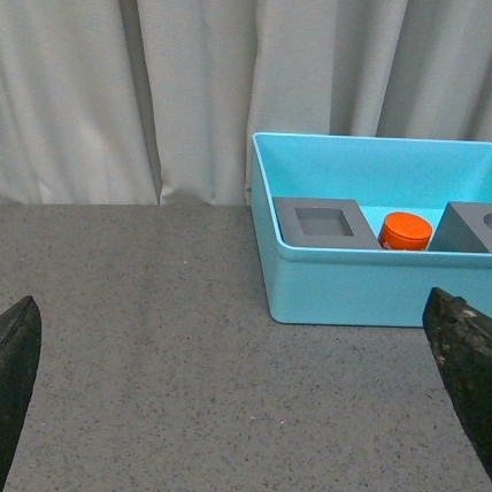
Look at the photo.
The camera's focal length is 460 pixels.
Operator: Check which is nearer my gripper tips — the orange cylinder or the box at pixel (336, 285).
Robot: The box
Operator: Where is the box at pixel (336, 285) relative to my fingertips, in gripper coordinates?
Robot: Right: 5.1 inches / down: 7.4 inches / forward: 9.9 inches
